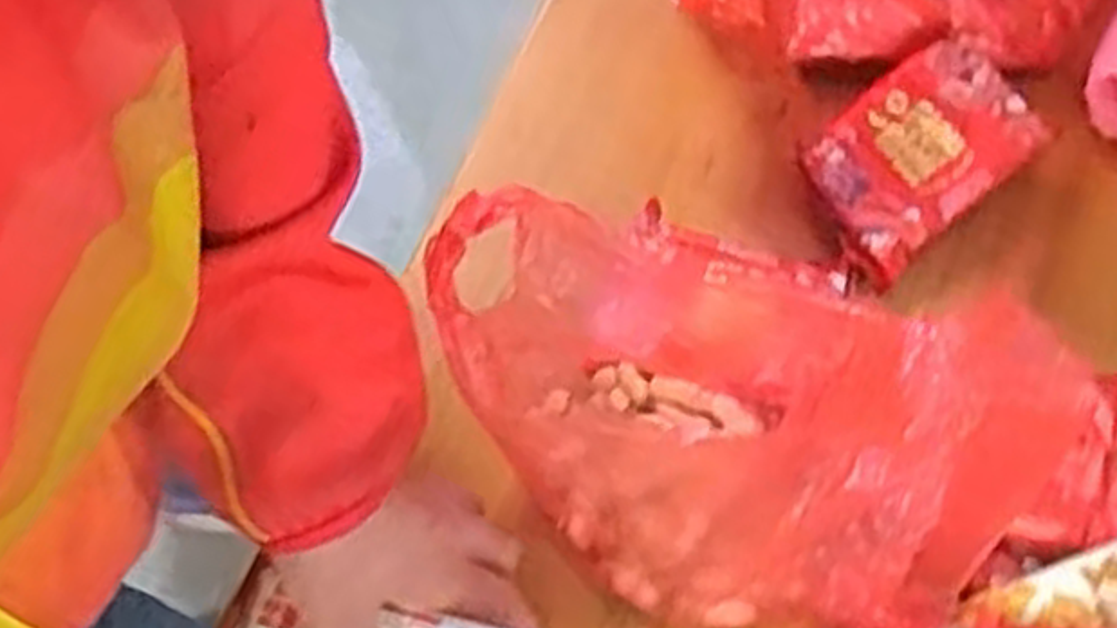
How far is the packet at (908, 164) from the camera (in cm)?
67.6
